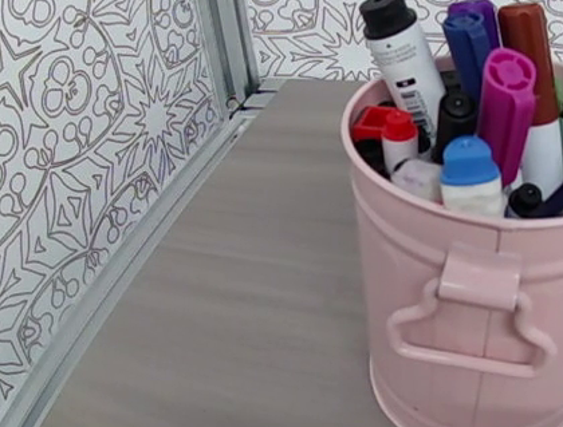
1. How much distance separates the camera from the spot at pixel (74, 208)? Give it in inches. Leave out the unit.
14.3
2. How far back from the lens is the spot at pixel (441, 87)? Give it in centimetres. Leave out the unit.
15.9
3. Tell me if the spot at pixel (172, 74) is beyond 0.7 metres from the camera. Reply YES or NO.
NO
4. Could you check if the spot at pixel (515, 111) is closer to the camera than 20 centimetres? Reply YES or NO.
YES
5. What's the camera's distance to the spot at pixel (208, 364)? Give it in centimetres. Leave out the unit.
24.2
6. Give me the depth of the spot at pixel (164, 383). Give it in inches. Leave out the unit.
9.3
